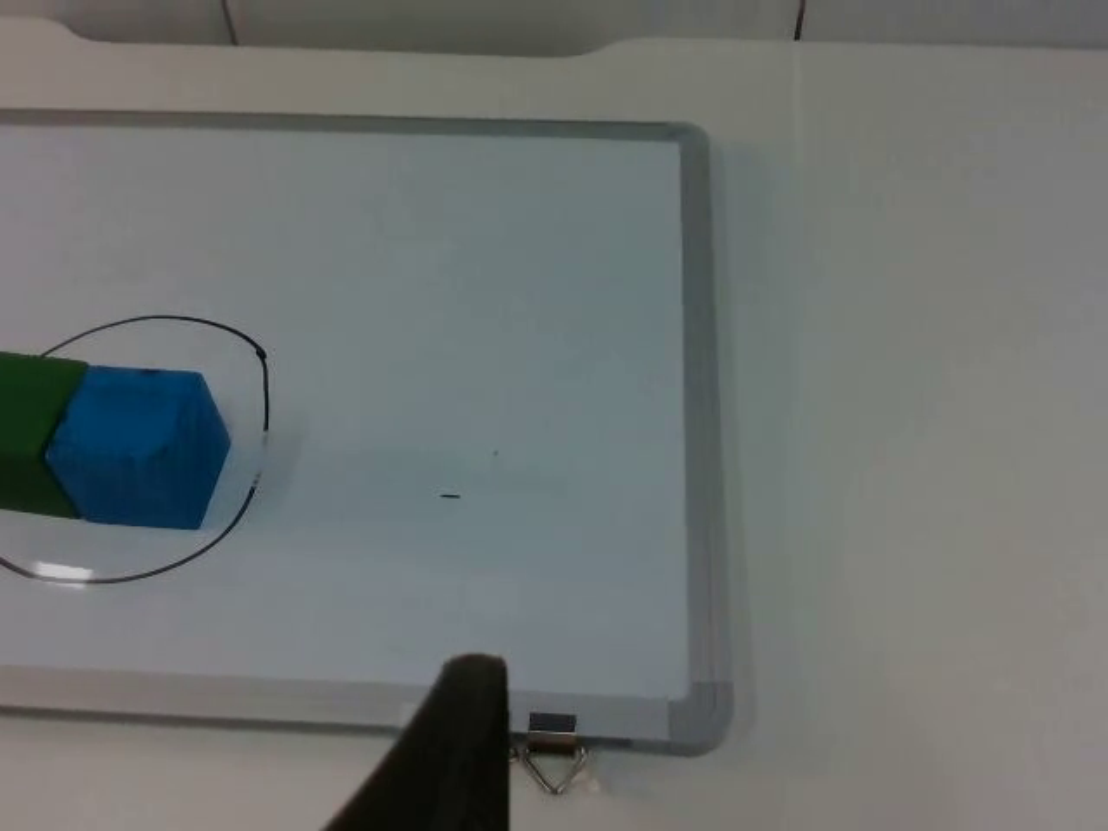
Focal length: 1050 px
the blue cube @ (141, 442) measured width = 7.4 centimetres.
less depth (the whiteboard @ (463, 295) vs the green cube @ (37, 385)) = The green cube.
required jaw opening for the metal binder clip @ (551, 736) = 2.4 centimetres.
